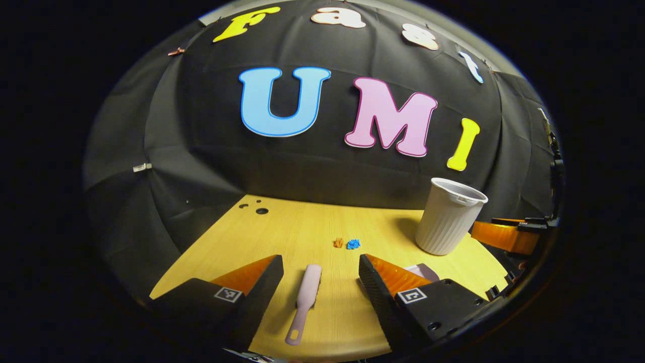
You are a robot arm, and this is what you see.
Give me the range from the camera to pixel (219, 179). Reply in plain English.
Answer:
In this image, the depth of pixel (219, 179) is roughly 64.7 centimetres.
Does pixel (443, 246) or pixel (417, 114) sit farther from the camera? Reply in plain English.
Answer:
When pixel (443, 246) and pixel (417, 114) are compared by camera distance, the farther is pixel (417, 114).
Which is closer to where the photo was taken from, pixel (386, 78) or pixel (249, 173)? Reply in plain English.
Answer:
Between pixel (386, 78) and pixel (249, 173), the one more in the foreground is pixel (386, 78).
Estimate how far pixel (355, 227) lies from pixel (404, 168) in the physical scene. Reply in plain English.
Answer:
The vector from pixel (404, 168) to pixel (355, 227) has a length of 34.3 centimetres.
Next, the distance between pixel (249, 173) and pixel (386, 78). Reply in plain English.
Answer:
Between pixel (249, 173) and pixel (386, 78), the distance is 69.8 centimetres.
